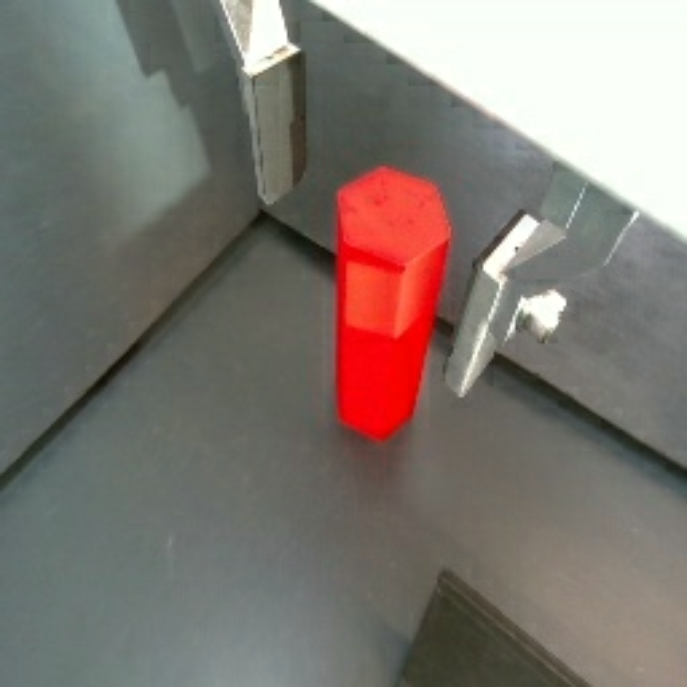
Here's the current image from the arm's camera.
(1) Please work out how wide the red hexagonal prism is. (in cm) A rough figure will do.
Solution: 4cm
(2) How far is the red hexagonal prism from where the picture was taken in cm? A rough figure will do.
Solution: 17cm
